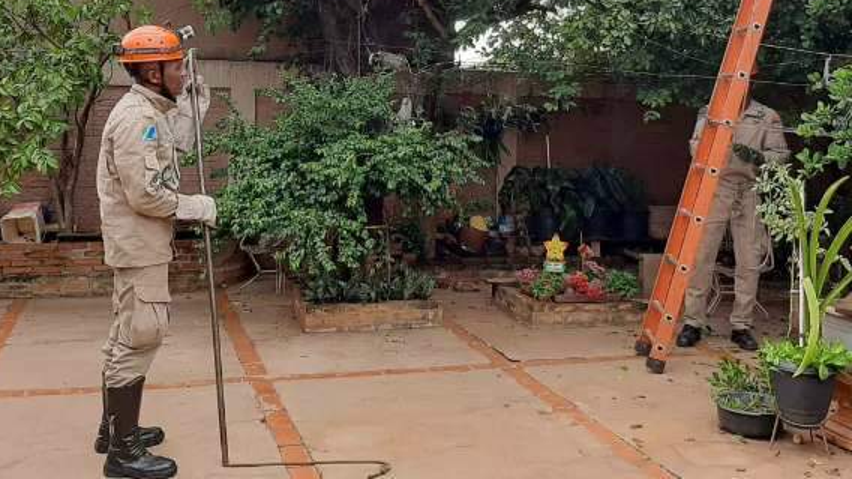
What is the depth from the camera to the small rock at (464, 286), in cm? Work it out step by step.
Edges: (452, 286), (480, 286)
True size parallel to the image plane ≈ 29.7 cm
Apparent size = 480 - 452 = 28 px
Focal length ≈ 860 px
Depth = focal length × true size / apparent size = 860 × 29.7 / 28 = 912.2 cm
